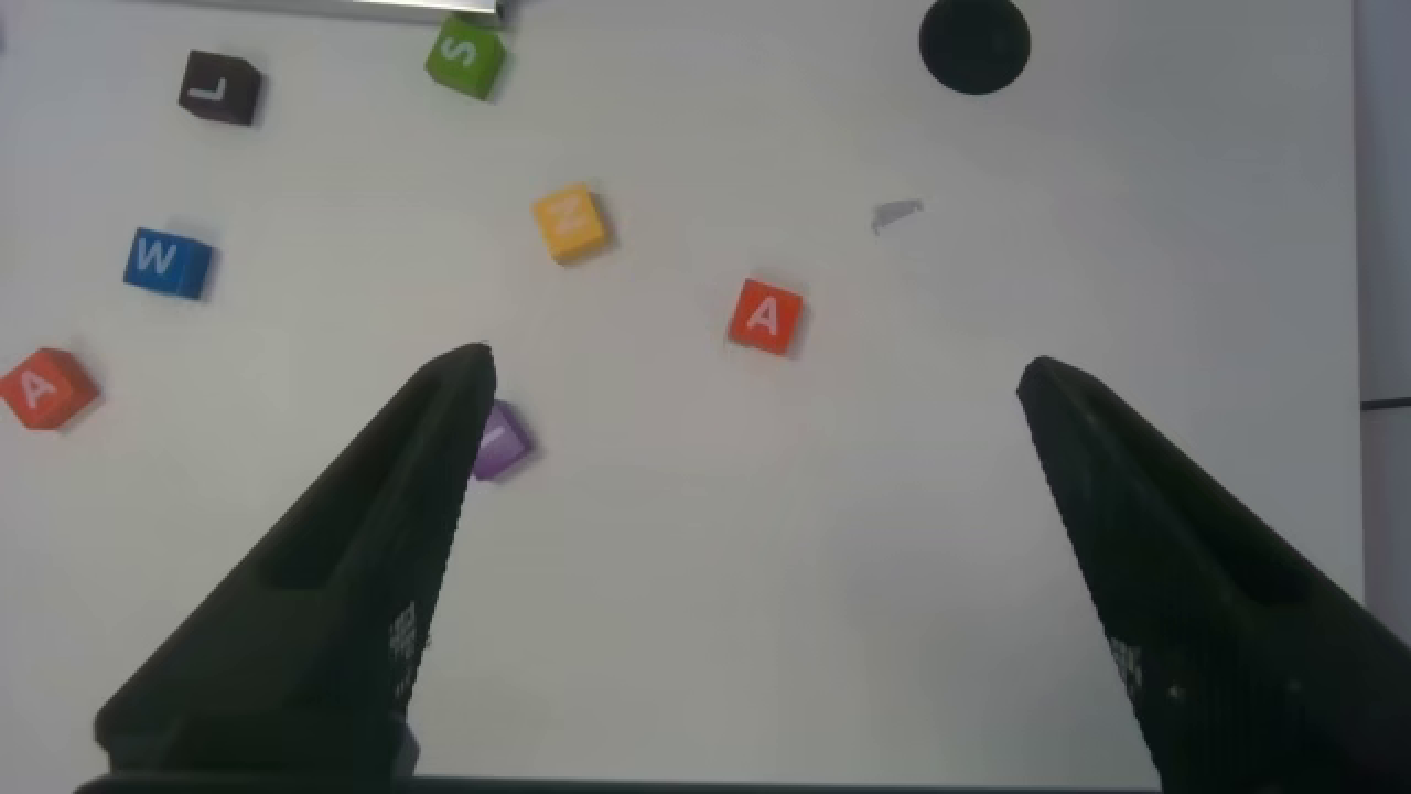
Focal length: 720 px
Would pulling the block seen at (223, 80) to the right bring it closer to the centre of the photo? yes
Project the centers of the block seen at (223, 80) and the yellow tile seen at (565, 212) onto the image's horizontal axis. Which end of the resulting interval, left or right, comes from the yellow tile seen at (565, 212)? right
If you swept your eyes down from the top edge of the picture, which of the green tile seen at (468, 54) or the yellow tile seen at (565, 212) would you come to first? the green tile
